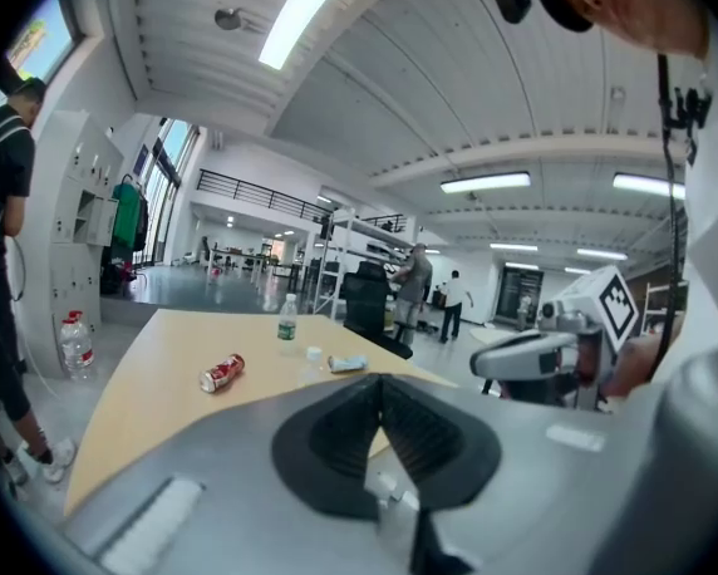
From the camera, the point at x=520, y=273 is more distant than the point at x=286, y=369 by 4.22 metres.
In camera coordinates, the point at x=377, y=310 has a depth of 1.72 metres.
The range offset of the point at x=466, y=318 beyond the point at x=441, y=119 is 3.93 metres.
